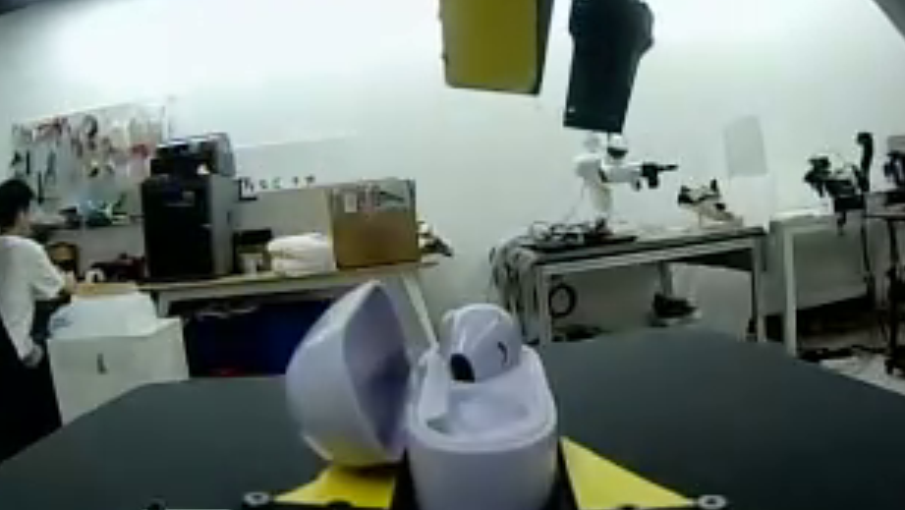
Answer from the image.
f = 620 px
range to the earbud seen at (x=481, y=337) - 11 cm.
